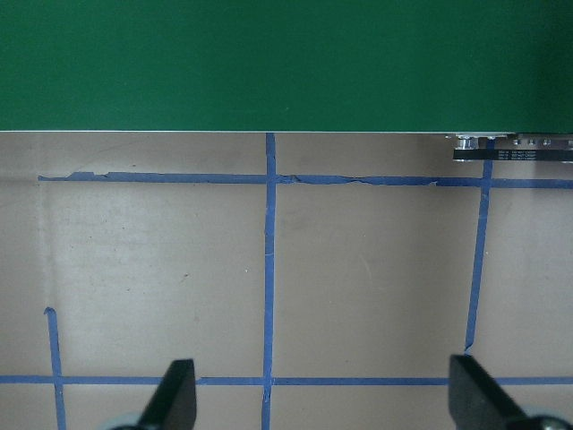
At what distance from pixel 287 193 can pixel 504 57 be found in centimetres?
24.1

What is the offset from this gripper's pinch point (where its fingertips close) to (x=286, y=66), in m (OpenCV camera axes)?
(-0.015, -0.187, 0.201)

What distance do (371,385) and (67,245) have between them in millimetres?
384

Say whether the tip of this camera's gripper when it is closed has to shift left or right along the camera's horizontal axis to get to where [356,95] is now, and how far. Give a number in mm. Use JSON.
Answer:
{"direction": "right", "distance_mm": 46}

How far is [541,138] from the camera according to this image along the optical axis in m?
0.377

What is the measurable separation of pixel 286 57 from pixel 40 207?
31.0 cm

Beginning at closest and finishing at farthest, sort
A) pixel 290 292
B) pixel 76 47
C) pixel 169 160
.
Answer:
pixel 76 47 < pixel 169 160 < pixel 290 292

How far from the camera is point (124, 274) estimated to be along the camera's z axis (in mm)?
463

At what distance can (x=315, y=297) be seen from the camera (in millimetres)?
473

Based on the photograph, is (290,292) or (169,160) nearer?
(169,160)

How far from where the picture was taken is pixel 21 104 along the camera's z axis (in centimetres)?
35.9

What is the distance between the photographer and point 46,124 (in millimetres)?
362

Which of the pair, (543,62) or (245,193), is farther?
(245,193)

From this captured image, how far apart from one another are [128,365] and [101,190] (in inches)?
8.15

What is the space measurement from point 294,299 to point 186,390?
345 millimetres

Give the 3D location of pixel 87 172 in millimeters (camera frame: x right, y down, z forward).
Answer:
(-219, -42, 442)

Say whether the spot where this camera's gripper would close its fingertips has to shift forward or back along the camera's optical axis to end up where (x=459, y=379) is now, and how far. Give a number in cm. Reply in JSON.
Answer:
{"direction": "back", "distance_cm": 2.4}

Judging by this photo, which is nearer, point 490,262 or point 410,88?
point 410,88

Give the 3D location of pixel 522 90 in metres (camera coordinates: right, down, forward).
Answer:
(0.206, -0.109, 0.368)

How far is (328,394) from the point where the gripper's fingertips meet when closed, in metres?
0.372

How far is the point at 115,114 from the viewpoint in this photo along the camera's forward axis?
36.2 centimetres

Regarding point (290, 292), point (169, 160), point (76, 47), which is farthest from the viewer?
point (290, 292)

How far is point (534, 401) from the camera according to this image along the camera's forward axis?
1.650 ft

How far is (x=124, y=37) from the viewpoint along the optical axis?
353 mm

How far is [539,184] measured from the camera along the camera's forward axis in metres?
0.456

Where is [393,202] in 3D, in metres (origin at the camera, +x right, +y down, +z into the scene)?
(0.112, -0.010, 0.456)

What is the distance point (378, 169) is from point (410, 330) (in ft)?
0.629
